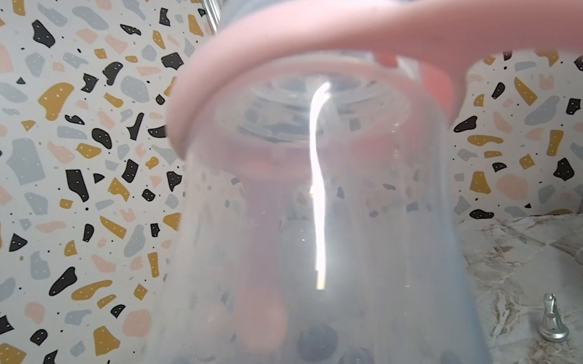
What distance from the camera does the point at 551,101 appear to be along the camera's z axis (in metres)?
0.59

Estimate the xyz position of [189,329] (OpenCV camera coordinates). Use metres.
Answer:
(-0.020, 0.027, 0.064)

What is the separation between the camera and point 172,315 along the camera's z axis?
66 millimetres

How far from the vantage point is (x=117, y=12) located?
2.233ft

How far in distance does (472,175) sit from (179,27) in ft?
2.49

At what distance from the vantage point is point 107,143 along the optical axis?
63.9 cm

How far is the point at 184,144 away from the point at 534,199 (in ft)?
2.60

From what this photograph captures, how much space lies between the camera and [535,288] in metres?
0.46

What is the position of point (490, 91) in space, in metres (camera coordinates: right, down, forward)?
(0.406, -0.171, 0.635)

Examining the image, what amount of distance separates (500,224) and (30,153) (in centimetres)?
85.7

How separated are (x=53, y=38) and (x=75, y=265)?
37.6cm

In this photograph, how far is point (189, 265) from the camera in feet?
0.23

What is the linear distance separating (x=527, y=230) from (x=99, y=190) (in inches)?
31.74

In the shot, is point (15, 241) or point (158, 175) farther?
point (158, 175)

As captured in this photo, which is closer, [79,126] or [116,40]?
[79,126]

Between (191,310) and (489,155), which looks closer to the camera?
(191,310)

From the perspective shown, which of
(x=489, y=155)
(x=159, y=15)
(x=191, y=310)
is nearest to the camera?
(x=191, y=310)

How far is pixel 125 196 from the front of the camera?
65.7 centimetres

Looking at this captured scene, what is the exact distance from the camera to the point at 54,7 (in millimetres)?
598

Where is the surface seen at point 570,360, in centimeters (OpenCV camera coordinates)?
(32.7, 19.5, 35.4)

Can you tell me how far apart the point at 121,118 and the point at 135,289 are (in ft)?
1.06

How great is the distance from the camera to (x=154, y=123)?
0.72 m

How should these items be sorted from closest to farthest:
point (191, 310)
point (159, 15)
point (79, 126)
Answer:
point (191, 310), point (79, 126), point (159, 15)
